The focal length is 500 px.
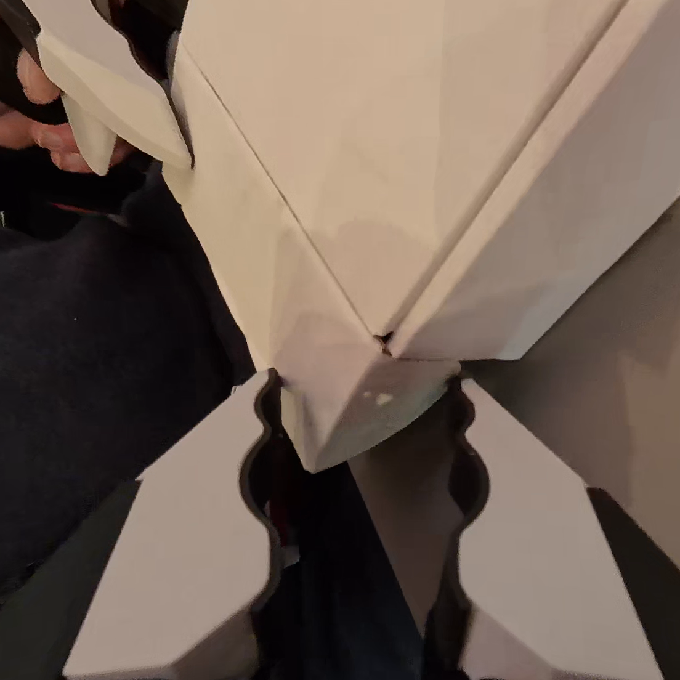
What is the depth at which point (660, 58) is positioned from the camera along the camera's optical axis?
8.1cm

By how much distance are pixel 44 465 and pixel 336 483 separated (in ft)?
0.413

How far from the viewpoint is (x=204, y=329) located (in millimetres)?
280

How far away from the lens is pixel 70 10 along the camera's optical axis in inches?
7.73

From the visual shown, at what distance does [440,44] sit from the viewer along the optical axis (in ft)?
0.331

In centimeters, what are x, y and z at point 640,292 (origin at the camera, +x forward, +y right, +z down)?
(12.3, 7.5, -1.0)

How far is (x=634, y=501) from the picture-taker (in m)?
0.119

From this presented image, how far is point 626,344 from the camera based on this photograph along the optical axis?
0.124m

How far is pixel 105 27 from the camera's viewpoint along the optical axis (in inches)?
7.81

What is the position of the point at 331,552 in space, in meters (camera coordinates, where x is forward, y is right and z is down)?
(0.224, -0.003, 0.104)

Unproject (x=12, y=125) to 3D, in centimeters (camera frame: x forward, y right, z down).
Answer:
(28.1, -16.3, -10.2)

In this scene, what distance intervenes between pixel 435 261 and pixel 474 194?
0.56 inches

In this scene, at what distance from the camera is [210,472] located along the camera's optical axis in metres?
0.093

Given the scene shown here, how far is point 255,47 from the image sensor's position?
157mm
